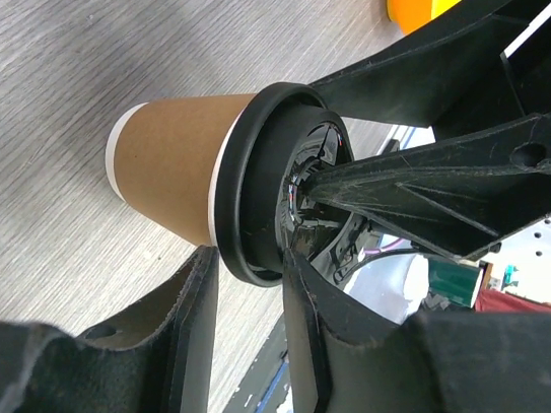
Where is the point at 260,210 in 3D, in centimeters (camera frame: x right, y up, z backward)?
(-0.5, -0.1, -14.0)

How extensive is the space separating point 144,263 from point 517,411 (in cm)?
23.2

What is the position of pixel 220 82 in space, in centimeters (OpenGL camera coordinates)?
(-3.6, 8.1, -25.9)

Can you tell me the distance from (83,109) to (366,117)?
141 millimetres

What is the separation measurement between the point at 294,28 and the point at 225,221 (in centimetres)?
22.7

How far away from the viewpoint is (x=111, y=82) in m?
0.195

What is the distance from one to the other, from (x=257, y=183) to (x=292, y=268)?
0.037 metres

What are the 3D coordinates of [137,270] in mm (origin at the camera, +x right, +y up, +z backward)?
(-83, -39, -237)

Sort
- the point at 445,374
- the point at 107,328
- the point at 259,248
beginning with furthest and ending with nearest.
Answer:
the point at 259,248 → the point at 107,328 → the point at 445,374

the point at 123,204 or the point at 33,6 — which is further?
the point at 123,204

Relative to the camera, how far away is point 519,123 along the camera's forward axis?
0.136 meters

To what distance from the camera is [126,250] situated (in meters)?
0.227

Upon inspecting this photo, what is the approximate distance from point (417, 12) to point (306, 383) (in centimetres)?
42.8

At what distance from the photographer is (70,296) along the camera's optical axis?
203 millimetres

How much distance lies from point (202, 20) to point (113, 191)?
114mm

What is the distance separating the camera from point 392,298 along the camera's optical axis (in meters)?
0.750

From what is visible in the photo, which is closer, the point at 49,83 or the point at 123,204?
the point at 49,83

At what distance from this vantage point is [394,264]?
2.337ft

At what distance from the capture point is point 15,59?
0.158 meters

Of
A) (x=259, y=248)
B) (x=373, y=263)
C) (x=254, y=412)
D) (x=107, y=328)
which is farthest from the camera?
(x=373, y=263)

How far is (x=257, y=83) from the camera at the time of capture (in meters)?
0.290

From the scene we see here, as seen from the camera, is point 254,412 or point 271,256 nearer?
point 271,256

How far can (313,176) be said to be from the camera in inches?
6.43
